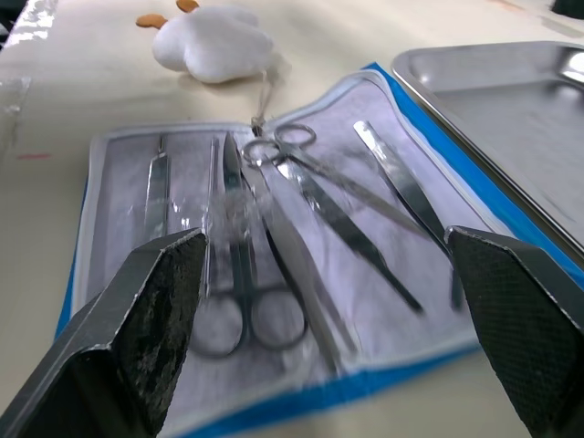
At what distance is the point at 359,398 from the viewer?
0.113 metres

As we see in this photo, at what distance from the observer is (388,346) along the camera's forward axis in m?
0.123

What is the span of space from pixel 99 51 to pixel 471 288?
331 millimetres

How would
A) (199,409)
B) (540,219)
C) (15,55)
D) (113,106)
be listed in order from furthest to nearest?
(15,55), (113,106), (540,219), (199,409)

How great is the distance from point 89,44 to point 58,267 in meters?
0.250

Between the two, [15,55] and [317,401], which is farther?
[15,55]

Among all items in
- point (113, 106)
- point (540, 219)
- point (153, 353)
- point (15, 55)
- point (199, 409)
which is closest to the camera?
point (153, 353)

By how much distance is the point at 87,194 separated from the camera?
6.74 inches

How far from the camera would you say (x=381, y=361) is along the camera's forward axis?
0.119 meters

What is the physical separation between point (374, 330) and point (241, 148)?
123mm

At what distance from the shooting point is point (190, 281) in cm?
8.7

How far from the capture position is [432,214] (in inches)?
6.60

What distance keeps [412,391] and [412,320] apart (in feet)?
0.080

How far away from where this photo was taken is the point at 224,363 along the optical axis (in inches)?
4.61

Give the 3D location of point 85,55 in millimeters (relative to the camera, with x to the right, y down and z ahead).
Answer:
(-169, -132, 290)

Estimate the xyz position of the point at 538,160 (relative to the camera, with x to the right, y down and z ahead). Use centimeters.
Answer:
(14.8, -3.4, 21.2)

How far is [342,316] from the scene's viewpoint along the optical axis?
130 mm

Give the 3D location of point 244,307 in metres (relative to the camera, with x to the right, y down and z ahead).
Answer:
(-0.017, 0.033, 0.130)

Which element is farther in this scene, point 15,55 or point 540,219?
point 15,55

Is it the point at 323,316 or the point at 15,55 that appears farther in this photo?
the point at 15,55

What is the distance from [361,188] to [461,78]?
0.167m

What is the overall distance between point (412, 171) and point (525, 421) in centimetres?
14.0

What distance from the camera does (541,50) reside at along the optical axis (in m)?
0.293
